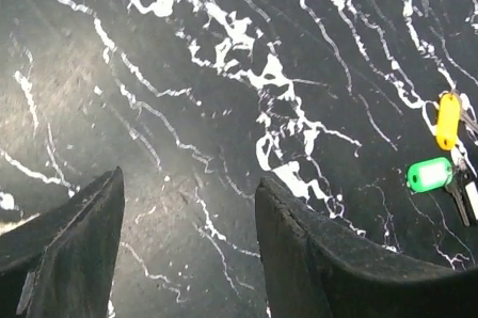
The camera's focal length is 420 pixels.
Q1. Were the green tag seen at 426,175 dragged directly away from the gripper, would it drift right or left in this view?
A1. right

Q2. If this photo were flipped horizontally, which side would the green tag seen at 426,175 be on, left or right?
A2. left

